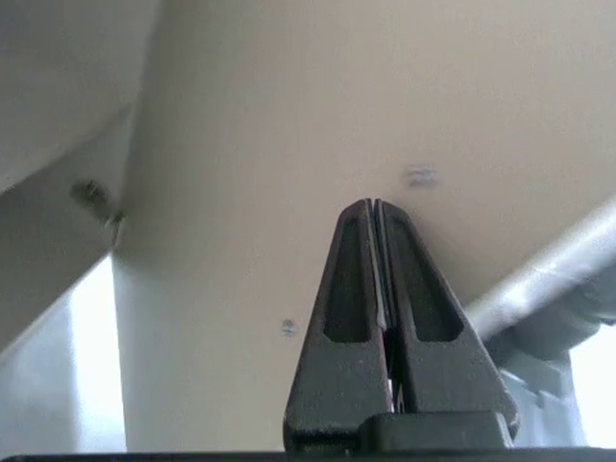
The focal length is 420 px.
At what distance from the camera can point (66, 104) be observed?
0.440m

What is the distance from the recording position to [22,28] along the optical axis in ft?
1.424

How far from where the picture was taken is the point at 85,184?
1.802 feet

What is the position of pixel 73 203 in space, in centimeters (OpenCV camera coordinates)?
(-30.3, -3.6, 57.6)

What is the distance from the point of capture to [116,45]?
0.422 meters

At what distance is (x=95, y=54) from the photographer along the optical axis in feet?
1.422

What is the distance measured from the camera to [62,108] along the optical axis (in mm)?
434

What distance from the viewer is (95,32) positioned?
0.419 m

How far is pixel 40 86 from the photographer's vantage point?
1.433 ft

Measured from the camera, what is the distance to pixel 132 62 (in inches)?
16.91
